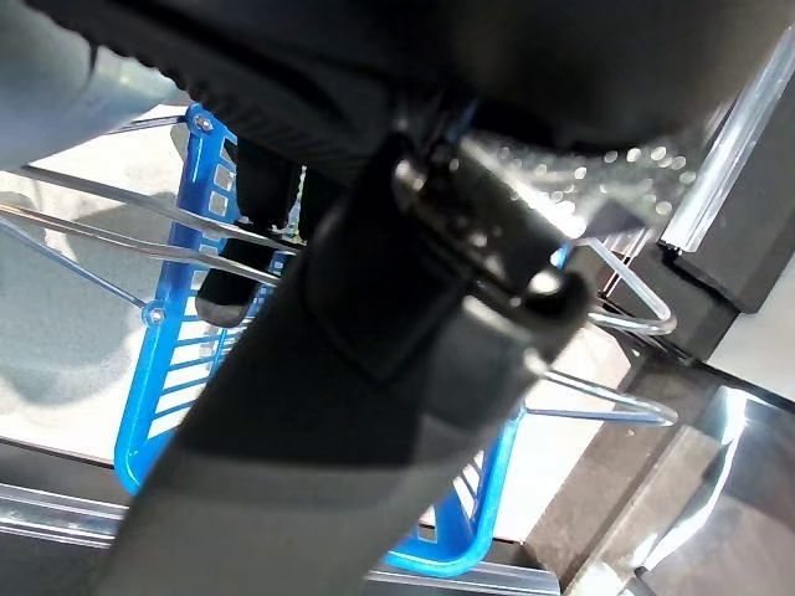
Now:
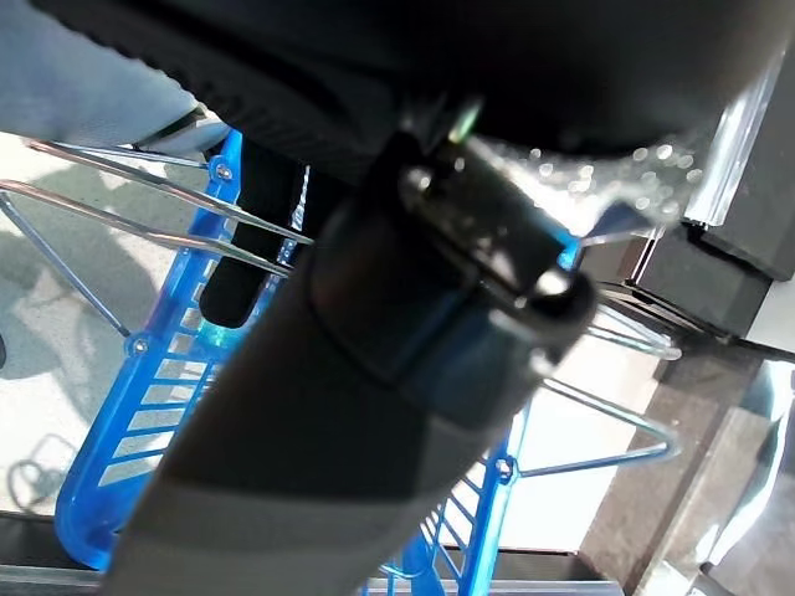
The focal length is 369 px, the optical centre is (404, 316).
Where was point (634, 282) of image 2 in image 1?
[605, 295]
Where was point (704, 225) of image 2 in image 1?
[679, 250]
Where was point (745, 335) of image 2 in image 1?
[707, 360]
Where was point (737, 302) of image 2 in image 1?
[702, 327]
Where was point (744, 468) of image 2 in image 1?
[689, 484]
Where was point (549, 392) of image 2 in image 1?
hidden
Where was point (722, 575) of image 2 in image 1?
[653, 580]
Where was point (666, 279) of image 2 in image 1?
[637, 297]
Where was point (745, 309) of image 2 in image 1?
[710, 335]
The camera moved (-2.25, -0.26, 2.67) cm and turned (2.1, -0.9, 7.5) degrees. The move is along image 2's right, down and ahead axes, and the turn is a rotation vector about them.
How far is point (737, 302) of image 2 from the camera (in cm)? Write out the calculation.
Same point in image 1: (702, 327)
Lens distortion: small
With the camera's turn undone = (702, 327) rotated by (-2.1, 0.9, -7.5) degrees = (711, 301)
Shift in x = 711 - 737 = -26 px
Pixels from centre = 711 - 404 = 307 px
Depth = (focal length * move right - pixels from centre * move ahead) / shift = (369 * (-2.25) - 307 * 2.67) / (-26) = (-830.25 - 819.69) / (-26) = -1649.94 / (-26) = 63.5 cm
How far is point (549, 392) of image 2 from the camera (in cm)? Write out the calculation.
Same point in image 1: hidden, so can't triangulate
Depth ~ 73.7 cm
